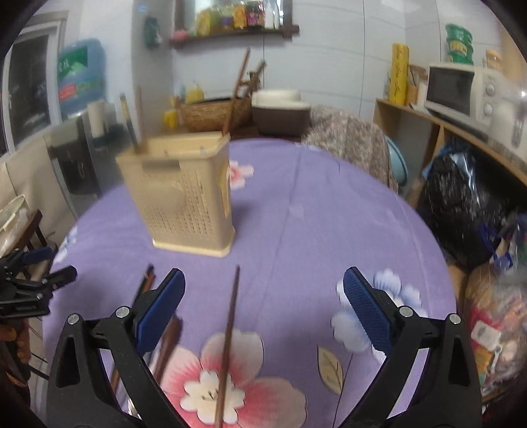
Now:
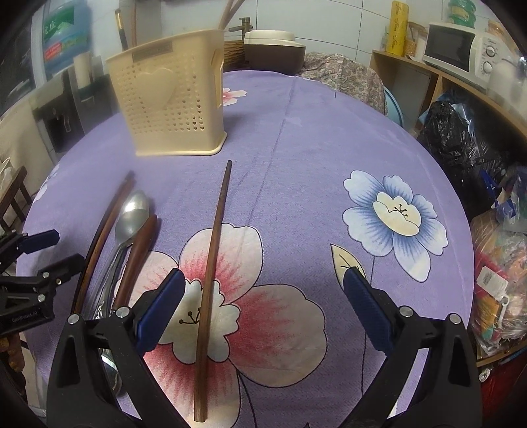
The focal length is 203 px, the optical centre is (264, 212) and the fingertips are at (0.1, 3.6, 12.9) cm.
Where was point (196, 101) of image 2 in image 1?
[205, 208]
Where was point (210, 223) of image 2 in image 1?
[223, 328]
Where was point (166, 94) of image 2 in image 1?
[176, 204]
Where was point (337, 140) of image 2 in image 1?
[335, 233]
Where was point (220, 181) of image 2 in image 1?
[229, 288]
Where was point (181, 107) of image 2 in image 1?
[191, 214]
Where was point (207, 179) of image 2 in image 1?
[218, 284]
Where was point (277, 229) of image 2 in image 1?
[275, 334]
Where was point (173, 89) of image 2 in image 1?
[182, 201]
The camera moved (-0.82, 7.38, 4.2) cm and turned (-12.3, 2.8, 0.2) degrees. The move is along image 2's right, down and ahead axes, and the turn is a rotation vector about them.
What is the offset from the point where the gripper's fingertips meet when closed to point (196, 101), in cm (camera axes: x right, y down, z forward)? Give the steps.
Same point in image 1: (205, 208)
Lens distortion: too large to triangulate
Estimated depth: about 18.8 cm
Right of the camera: about -7.3 cm
Down from the camera: about -12.0 cm
From the fingertips = (right, down, depth) - fingertips = (-7.3, -12.0, 18.8) - (0.1, 3.6, 12.9) = (-7.4, -15.6, 5.9) cm
Between the fingers? no
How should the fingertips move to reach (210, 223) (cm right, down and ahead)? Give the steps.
Same point in image 1: (223, 328)
Lens distortion: too large to triangulate
Estimated depth: about 17.4 cm
Right of the camera = (x - centre x) * depth / focal length = (210 - 264) * 17.4 / 203 = -4.6 cm
Down from the camera = (y - centre y) * depth / focal length = (223 - 212) * 17.4 / 203 = 0.9 cm
From the fingertips = (right, down, depth) - fingertips = (-4.6, 0.9, 17.4) - (0.1, 3.6, 12.9) = (-4.7, -2.7, 4.5) cm
Between the fingers? no
